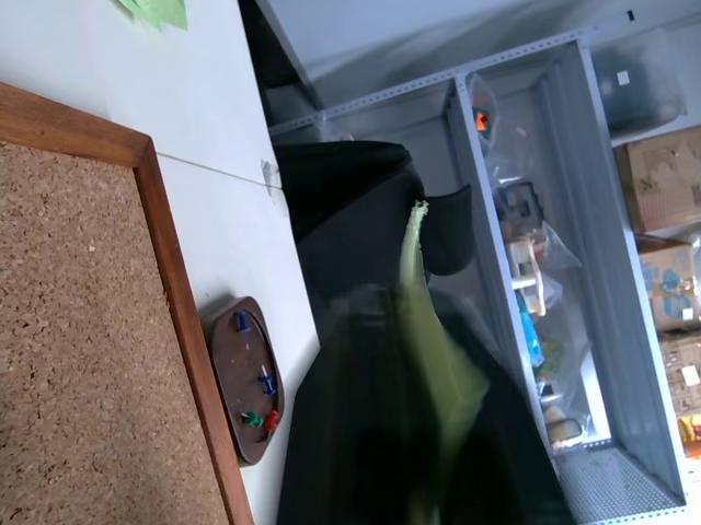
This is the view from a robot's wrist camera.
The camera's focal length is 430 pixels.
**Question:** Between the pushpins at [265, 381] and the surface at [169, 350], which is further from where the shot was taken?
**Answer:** pushpins at [265, 381]

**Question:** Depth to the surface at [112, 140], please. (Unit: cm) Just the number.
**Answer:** 18.2

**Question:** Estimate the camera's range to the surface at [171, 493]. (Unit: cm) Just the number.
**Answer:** 18.0

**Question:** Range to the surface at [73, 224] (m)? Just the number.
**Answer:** 0.157

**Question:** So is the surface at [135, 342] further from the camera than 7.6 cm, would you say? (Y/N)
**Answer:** Y

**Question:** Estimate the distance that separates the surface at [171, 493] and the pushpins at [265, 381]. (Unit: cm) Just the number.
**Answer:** 13.2

